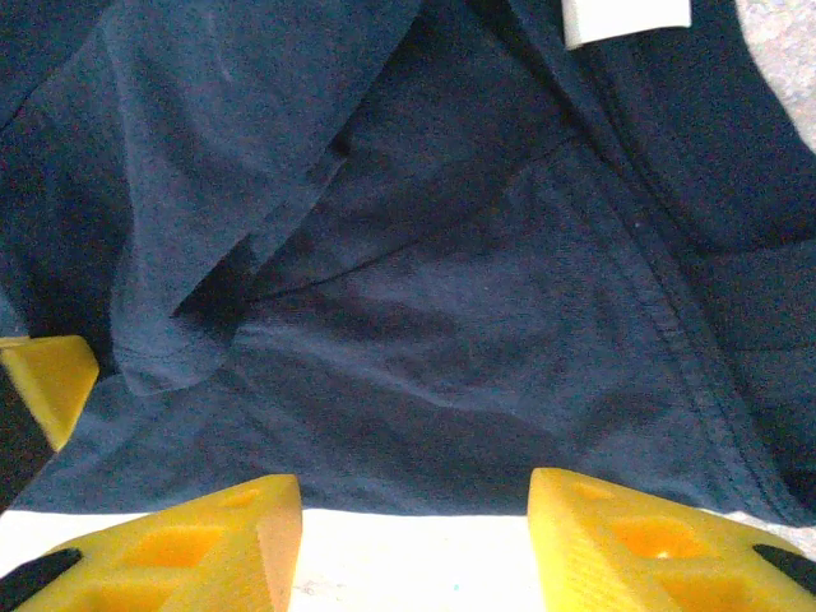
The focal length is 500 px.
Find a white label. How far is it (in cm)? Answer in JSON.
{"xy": [590, 19], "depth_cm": 10.8}
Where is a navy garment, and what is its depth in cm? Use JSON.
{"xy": [400, 254], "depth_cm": 14.8}
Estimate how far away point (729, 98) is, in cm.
11.4
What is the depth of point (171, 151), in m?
0.122
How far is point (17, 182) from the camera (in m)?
0.191
